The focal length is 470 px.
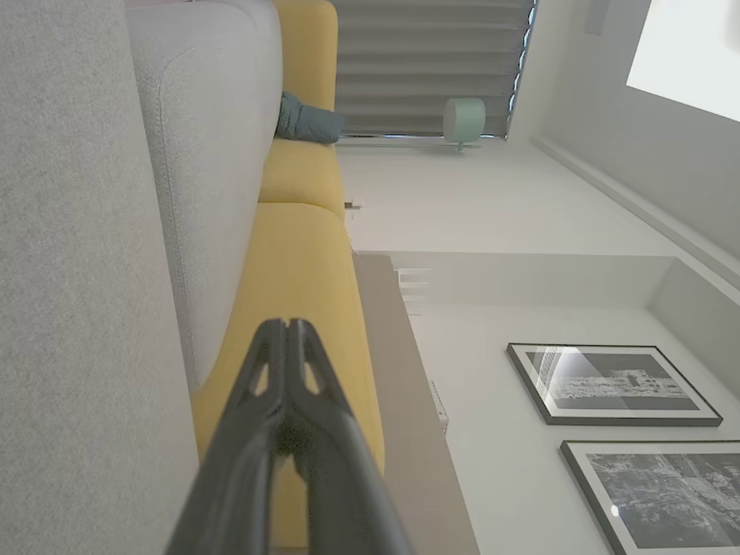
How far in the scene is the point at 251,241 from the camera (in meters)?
1.424

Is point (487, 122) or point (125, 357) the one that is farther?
point (487, 122)

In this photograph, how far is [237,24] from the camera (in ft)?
3.789

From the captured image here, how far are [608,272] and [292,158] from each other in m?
1.524

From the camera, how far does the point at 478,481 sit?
146.2cm

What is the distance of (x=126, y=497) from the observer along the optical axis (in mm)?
295

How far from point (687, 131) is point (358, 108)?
2.100m

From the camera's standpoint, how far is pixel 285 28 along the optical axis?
8.497ft

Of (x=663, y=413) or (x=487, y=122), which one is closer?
(x=663, y=413)

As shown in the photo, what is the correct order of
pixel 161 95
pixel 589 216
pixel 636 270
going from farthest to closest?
1. pixel 589 216
2. pixel 636 270
3. pixel 161 95

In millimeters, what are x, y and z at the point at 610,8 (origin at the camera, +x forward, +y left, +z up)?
(3283, -1507, 1708)

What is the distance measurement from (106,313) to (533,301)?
2.292 meters

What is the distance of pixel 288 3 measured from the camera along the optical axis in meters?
2.609

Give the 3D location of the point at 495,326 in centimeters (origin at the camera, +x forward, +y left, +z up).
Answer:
(219.7, -53.9, -21.6)

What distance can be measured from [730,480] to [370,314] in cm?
118.6

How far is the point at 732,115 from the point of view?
2.391m

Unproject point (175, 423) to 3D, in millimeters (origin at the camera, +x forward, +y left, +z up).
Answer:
(426, 186, -141)

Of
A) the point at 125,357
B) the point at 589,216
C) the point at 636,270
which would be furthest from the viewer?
the point at 589,216

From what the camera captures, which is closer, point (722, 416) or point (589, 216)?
point (722, 416)

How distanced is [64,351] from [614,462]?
5.595ft

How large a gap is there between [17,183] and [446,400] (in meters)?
1.689

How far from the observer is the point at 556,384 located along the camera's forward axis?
1.853 meters

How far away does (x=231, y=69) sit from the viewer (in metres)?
0.896
